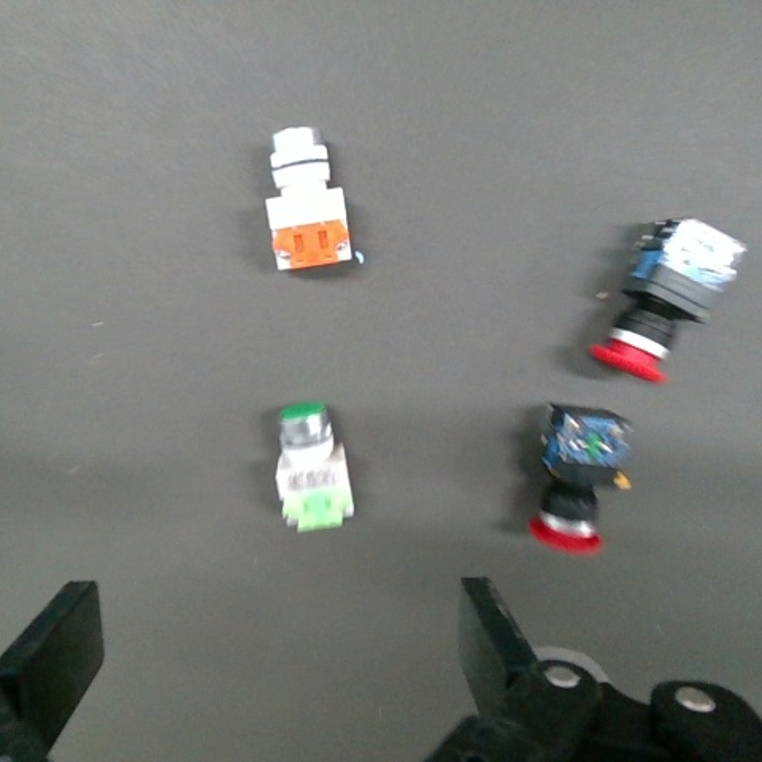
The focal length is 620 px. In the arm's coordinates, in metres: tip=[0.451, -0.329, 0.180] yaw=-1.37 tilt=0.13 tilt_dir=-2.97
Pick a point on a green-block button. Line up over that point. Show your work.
Green-block button: at (311, 475)
Spot straight below the gripper: (301, 439)
Error right in the picture: about 0.005 m
Error up in the picture: about -0.018 m
Picture right, in the arm's axes = (cos(yaw), sin(yaw)) = (cos(-1.37), sin(-1.37)) = (0.199, -0.980)
Picture up, in the arm's axes = (-sin(yaw), cos(yaw)) = (0.980, 0.199)
Move = error right * picture right + error up * picture up = 0.005 * (0.199, -0.980) + (-0.018) * (0.980, 0.199) = (-0.017, -0.008) m
New position = tip + move = (0.451, -0.329) + (-0.017, -0.008) = (0.434, -0.337) m
Length of the move = sqrt((-0.017)^2 + (-0.008)^2) = 0.019 m
Lined up already (within 0.02 m)? 0.019 < 0.02, so yes
